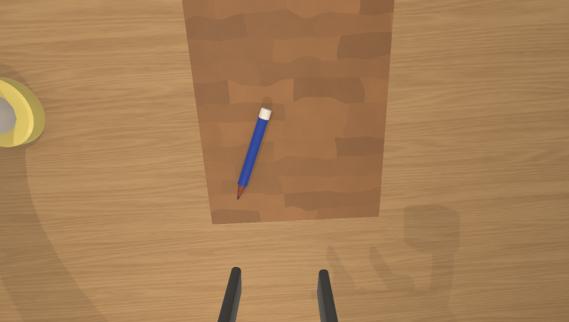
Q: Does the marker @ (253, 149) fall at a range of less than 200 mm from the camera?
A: No.
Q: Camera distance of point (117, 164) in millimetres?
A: 396
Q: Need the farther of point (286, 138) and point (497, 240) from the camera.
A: point (497, 240)
